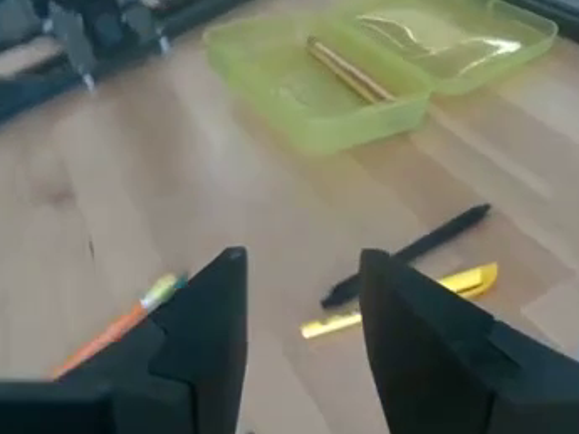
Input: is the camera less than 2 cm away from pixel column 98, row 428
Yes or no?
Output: No.
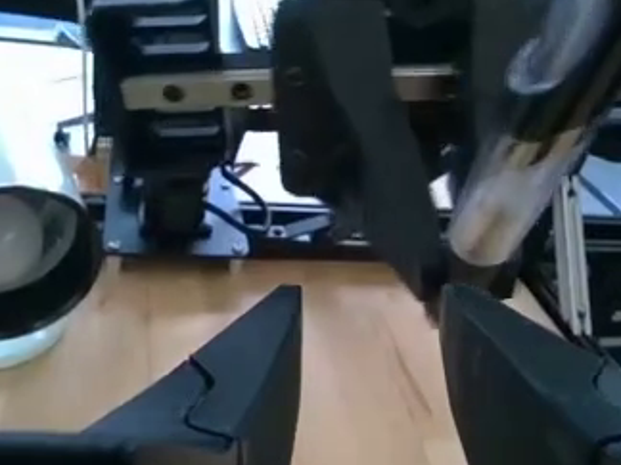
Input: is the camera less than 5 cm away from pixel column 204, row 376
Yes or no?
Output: No.
